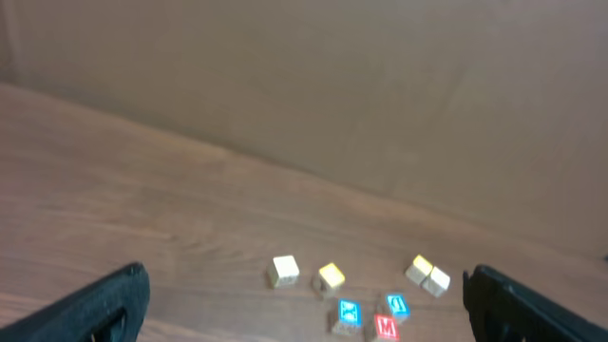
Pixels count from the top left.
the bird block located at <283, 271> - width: 44 mm
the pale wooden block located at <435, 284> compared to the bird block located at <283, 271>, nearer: the bird block
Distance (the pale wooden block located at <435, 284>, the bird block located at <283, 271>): 265 mm
